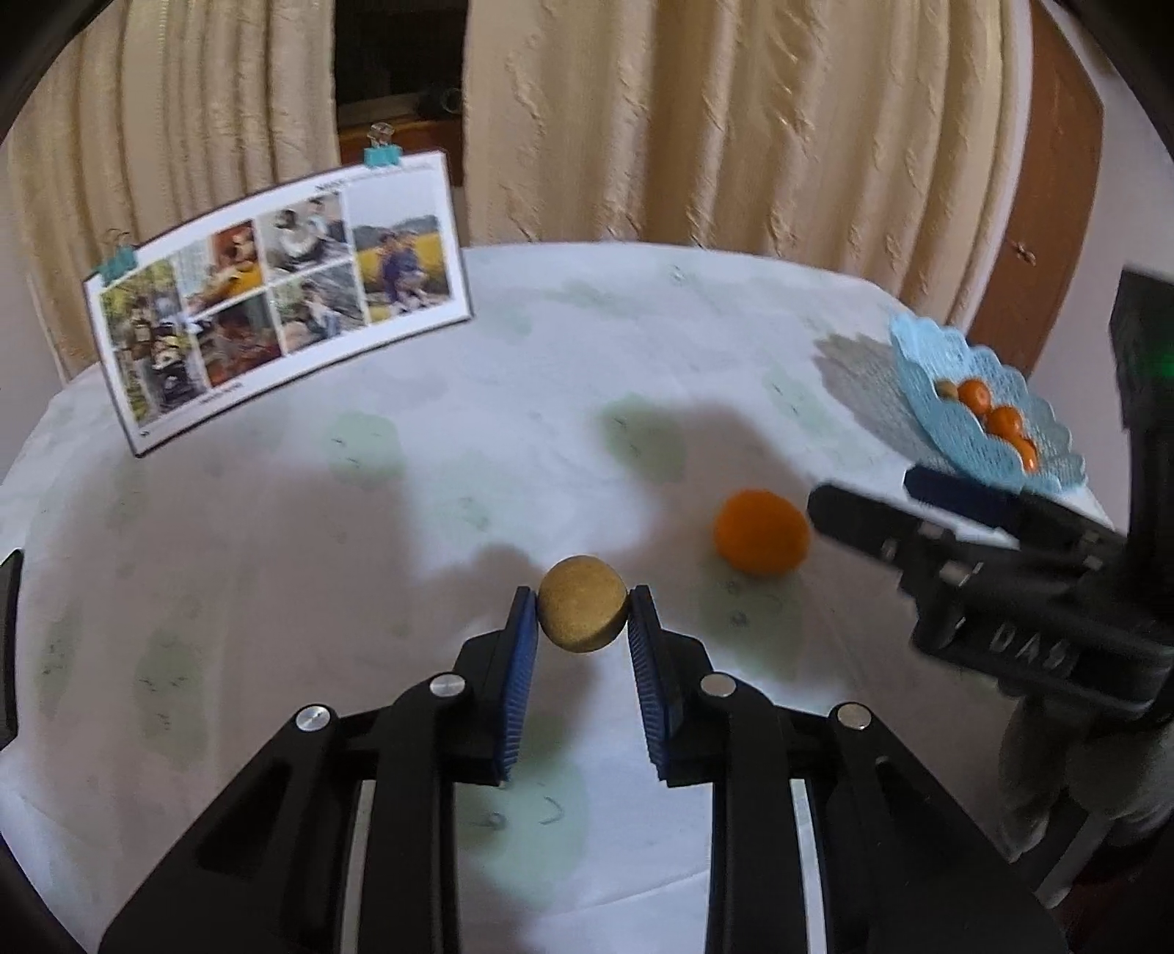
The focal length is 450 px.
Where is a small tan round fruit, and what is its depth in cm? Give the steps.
Location: (582, 613)
Opposite edges: (582, 555), (582, 653)
Span in the image = 653 - 555 = 98 px
True span ≈ 2.6 cm
Depth = focal length × true span / span in the image = 450 × 2.6 / 98 = 11.9 cm
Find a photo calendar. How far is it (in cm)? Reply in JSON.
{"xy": [279, 293], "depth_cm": 23.9}
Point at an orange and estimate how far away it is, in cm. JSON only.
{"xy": [761, 531], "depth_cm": 17.1}
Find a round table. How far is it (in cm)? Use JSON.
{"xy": [513, 410], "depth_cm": 25.4}
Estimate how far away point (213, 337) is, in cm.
22.0
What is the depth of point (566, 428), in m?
0.245
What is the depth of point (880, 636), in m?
0.163
